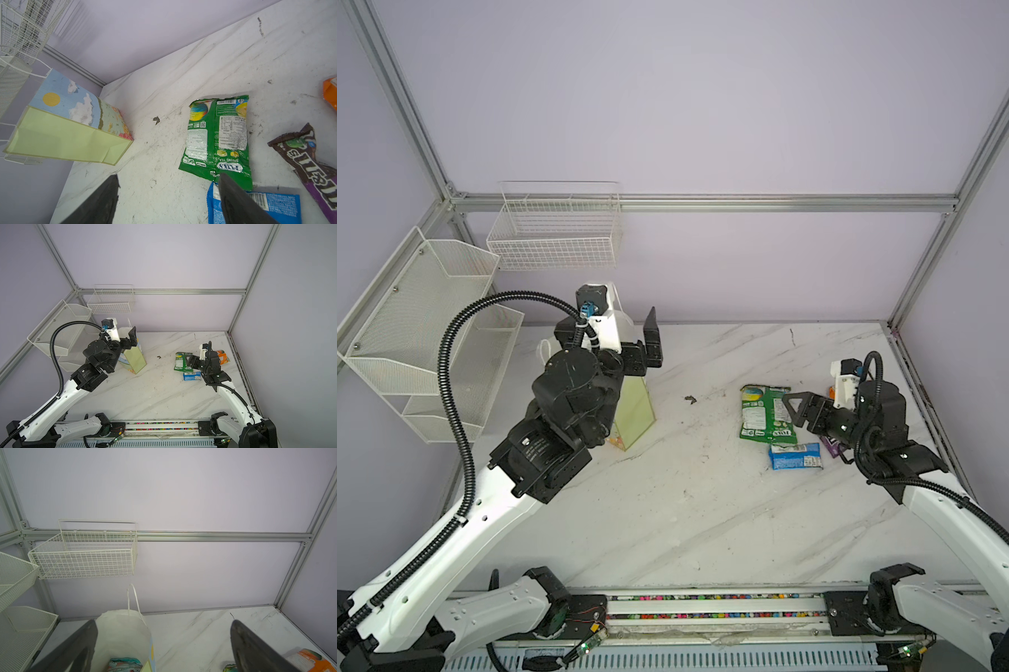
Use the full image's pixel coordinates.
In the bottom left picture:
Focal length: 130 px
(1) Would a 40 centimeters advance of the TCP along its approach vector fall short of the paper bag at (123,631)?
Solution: No.
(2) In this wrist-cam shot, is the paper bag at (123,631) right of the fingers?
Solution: No.
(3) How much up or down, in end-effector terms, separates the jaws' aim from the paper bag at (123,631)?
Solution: 25.1 centimeters down.
